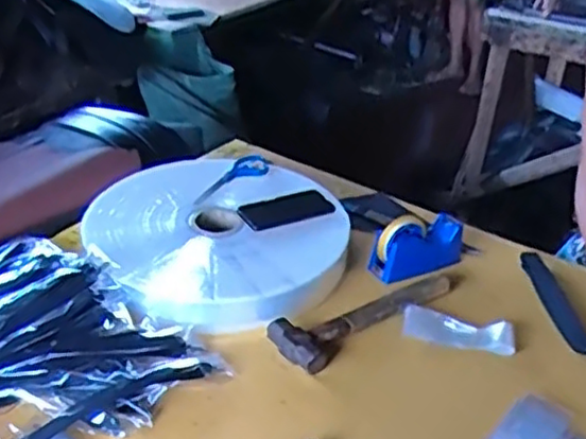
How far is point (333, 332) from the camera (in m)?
1.10
